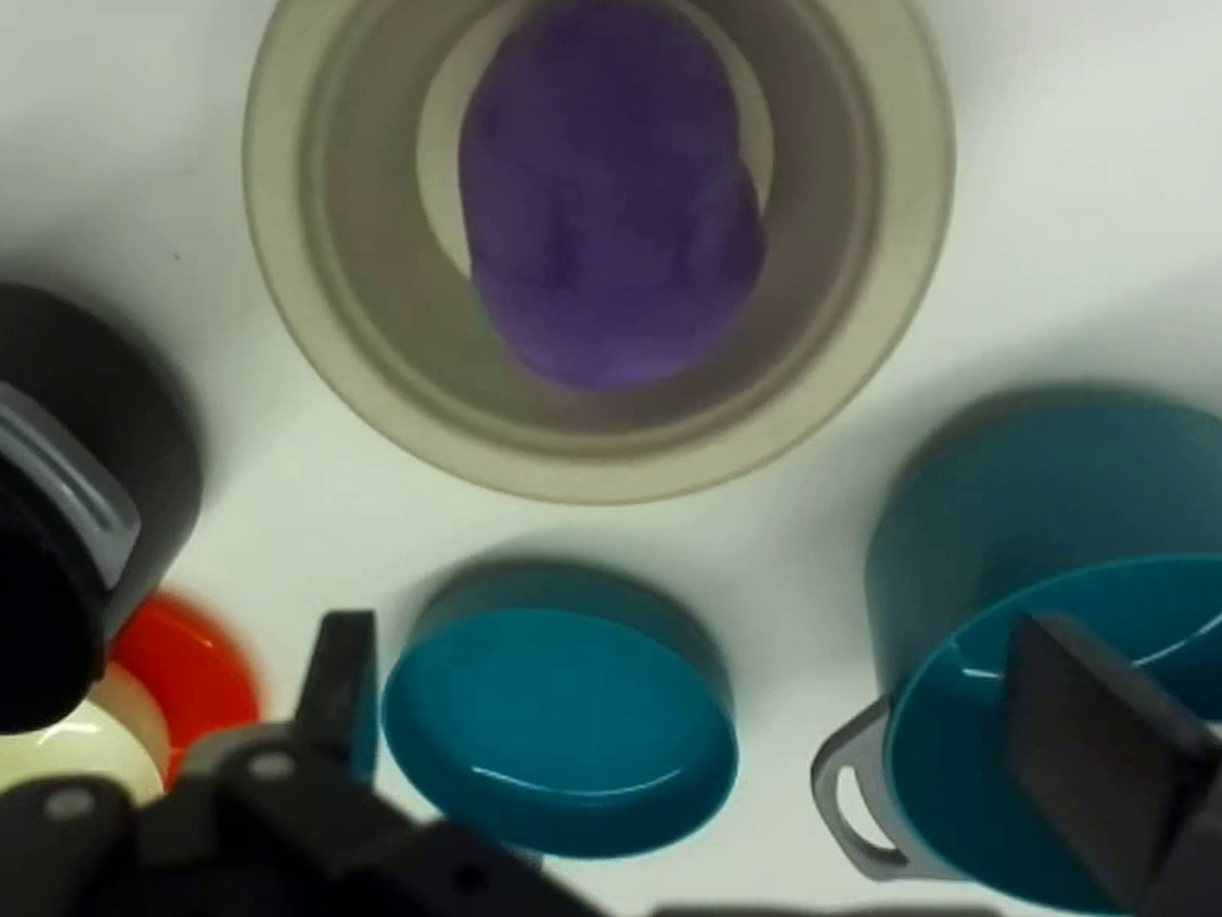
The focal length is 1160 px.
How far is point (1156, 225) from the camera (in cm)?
27.8
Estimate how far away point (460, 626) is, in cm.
38.5
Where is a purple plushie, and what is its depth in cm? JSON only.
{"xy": [601, 174], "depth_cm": 23.6}
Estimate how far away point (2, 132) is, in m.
0.318
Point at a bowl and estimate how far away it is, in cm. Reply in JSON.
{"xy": [397, 11], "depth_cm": 25.4}
